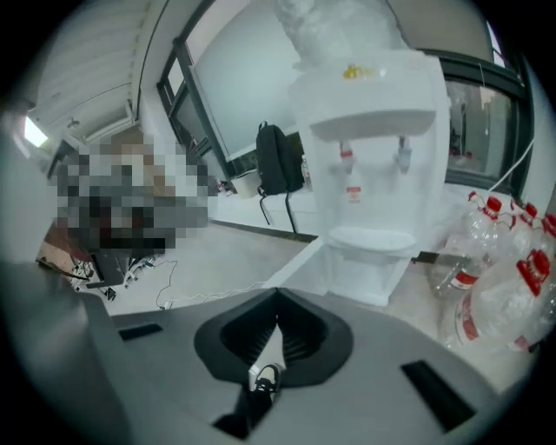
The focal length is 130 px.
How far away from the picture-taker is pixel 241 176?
111.0cm

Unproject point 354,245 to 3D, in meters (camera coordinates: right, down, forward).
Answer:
(0.205, 0.057, 0.322)

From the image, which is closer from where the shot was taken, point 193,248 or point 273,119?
point 273,119

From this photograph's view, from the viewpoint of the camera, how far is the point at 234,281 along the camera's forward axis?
91.2 centimetres

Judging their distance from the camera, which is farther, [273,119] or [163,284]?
[163,284]

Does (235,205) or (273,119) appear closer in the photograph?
(273,119)

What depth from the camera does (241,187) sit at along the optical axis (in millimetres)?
1078

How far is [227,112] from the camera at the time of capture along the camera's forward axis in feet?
3.22

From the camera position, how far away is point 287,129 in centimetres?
85.9

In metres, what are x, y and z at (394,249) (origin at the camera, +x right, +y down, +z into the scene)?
(0.284, 0.061, 0.257)

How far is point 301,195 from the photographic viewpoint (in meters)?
0.79

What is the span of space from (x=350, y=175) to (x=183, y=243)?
7.289 ft

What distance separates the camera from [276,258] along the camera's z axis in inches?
38.51

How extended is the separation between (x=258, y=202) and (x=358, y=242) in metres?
0.85

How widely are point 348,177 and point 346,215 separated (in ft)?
0.37

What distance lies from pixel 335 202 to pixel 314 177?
93 millimetres

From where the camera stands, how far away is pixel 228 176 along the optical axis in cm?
144.7

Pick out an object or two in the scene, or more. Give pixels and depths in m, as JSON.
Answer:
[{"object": "dispenser", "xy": [374, 148], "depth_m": 0.199}]
